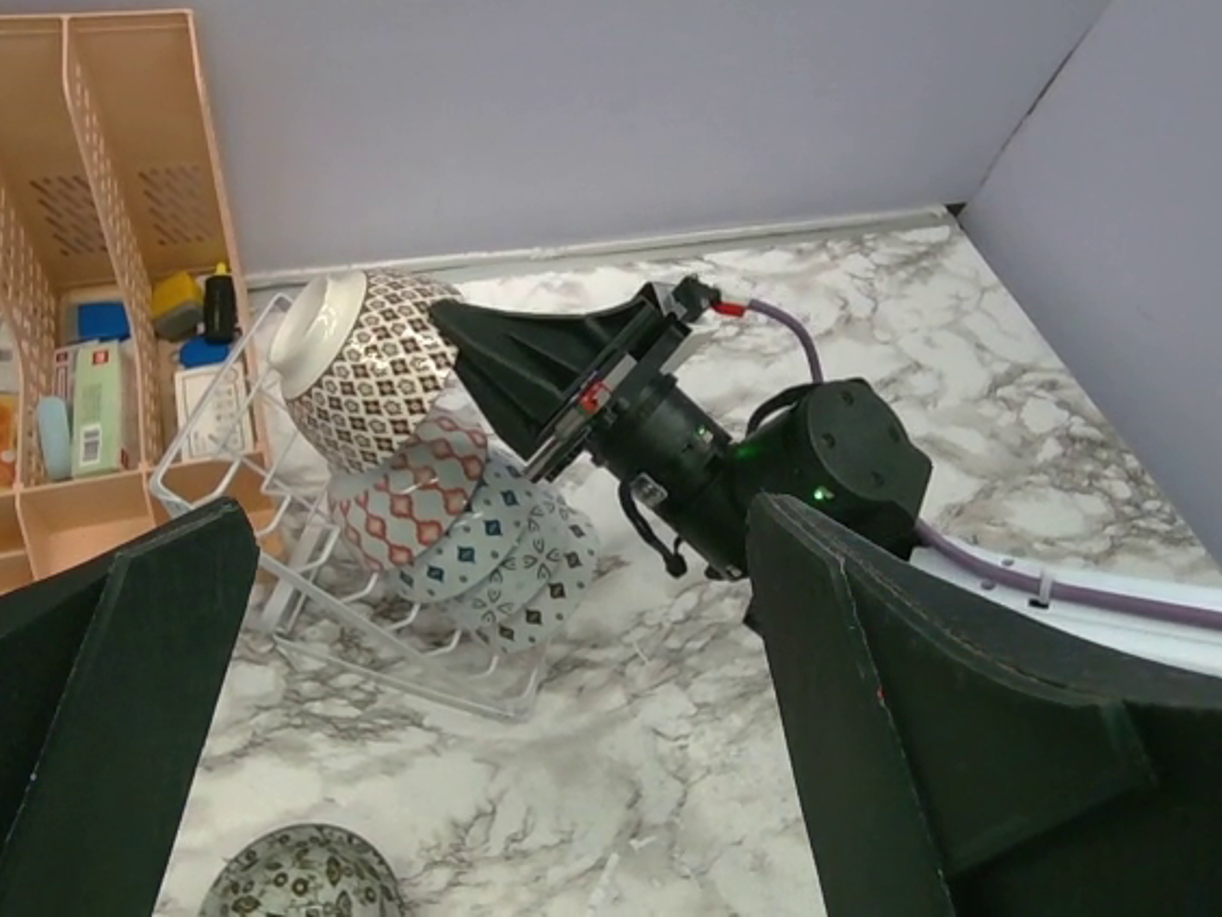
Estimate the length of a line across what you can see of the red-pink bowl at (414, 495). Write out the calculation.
Actual span ≈ 10.0 cm
Edges: (345, 537), (486, 443)
Span in pixels = √((486 - 345)² + (537 - 443)²) = 169 px
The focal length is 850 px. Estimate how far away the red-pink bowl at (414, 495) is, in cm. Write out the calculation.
Distance = focal length · actual span / span in pixels = 850 · 10.0 / 169 = 50.3 cm
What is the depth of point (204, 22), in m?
0.616
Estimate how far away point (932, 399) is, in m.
0.852
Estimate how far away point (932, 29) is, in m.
0.812
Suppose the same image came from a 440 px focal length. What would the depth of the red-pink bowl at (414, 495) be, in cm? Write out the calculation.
Distance = focal length · actual span / span in pixels = 440 · 10.0 / 169 = 26.0 cm
